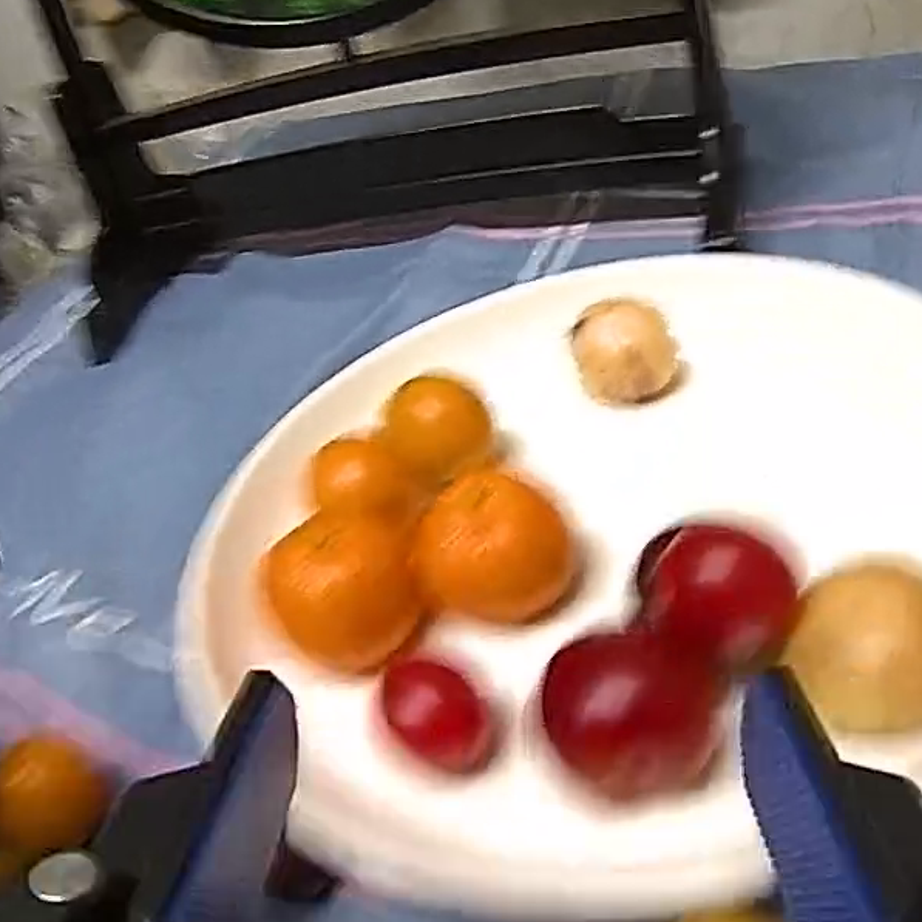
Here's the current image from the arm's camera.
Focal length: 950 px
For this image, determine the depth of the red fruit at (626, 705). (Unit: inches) Estimated at 7.6in.
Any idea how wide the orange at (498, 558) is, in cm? I'd put it at 4.5cm.
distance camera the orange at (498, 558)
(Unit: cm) I'd say 25.1cm.
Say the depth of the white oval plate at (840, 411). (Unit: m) It's about 0.297m away.
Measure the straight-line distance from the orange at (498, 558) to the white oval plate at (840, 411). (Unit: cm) About 12.6cm.
